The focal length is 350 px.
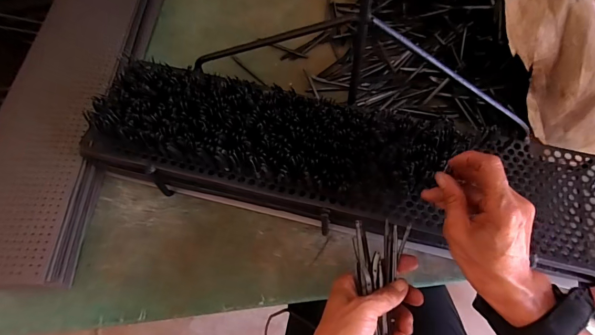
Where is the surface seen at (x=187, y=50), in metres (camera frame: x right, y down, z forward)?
(-0.184, -0.199, 0.604)

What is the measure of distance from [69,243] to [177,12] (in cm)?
42.8

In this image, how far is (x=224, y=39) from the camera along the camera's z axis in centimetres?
63.0

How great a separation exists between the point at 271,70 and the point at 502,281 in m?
0.452

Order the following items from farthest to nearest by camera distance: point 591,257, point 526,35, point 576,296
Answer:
point 526,35
point 591,257
point 576,296

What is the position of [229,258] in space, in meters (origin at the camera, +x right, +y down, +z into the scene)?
(-0.084, 0.114, 0.456)

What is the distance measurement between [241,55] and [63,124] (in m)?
0.277

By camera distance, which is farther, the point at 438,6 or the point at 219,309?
the point at 438,6

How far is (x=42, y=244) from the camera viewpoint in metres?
0.438

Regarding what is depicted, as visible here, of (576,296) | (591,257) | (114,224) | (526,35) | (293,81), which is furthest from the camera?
(293,81)

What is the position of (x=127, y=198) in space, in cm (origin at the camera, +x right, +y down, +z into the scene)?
(-22.6, 4.1, 49.0)

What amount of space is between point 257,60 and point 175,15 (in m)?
0.190

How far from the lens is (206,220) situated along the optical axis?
1.568ft

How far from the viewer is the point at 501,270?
26.8cm

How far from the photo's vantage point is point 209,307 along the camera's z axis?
0.431m

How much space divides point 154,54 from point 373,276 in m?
0.492

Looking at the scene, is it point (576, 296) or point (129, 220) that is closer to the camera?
point (576, 296)

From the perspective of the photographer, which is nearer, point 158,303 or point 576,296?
point 576,296

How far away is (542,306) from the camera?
0.267m

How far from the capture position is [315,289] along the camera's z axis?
1.399 ft

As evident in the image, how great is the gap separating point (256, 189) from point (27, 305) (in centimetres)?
29.7

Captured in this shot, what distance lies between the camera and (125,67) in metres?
0.457

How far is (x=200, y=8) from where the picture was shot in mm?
652
